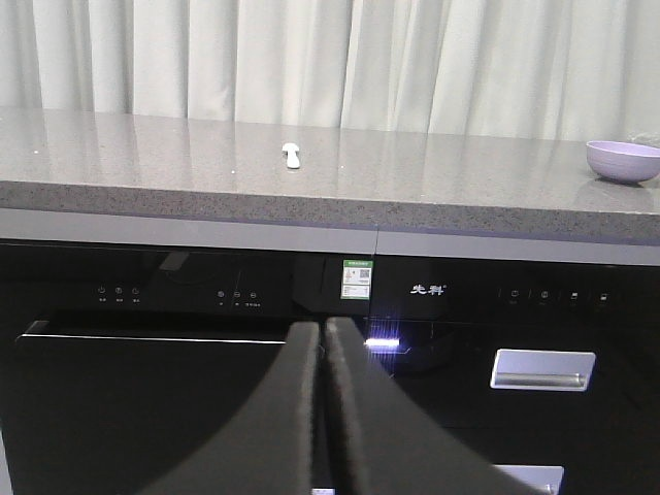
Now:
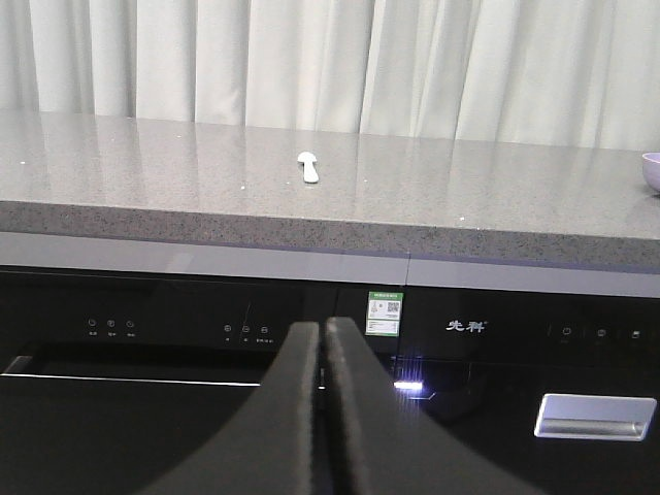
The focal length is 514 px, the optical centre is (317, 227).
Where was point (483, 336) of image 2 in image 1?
[442, 299]
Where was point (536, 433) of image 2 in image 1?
[492, 385]
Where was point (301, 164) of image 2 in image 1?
[285, 153]
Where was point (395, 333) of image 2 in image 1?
[367, 297]
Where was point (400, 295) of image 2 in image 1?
[370, 263]
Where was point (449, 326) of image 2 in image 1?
[413, 290]
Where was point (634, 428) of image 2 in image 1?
[578, 380]
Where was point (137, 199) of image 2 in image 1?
[141, 181]
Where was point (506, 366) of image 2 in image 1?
[464, 325]
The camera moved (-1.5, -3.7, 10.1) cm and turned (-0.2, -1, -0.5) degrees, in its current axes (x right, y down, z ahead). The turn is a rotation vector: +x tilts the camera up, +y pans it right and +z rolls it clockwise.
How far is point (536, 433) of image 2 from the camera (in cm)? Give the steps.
Same point in image 1: (492, 385)
Lens distortion: small
With the camera's turn undone = (492, 385) rotated by (0.2, 1, 0.5) degrees = (500, 386)
Shift in y = 386 − 433 = -47 px
Pixels from centre = 386 − 227 = 159 px
Depth = (focal length × move down − pixels from centre × move ahead) ÷ shift = (514 × (-3.7) − 159 × 10.1) ÷ (-47) = (-1901.8 − 1605.9) ÷ (-47) = -3507.7 ÷ (-47) = 74.6 cm
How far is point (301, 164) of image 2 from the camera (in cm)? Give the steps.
Same point in image 1: (285, 153)
Lens distortion: small
With the camera's turn undone = (285, 153) rotated by (0.2, 1, 0.5) degrees = (295, 151)
Shift in y = 151 − 164 = -13 px
Pixels from centre = 151 − 227 = -76 px
Depth = (focal length × move down − pixels from centre × move ahead) ÷ shift = (514 × (-3.7) − (-76) × 10.1) ÷ (-13) = (-1901.8 − (-767.6)) ÷ (-13) = -1134.2 ÷ (-13) = 87.2 cm
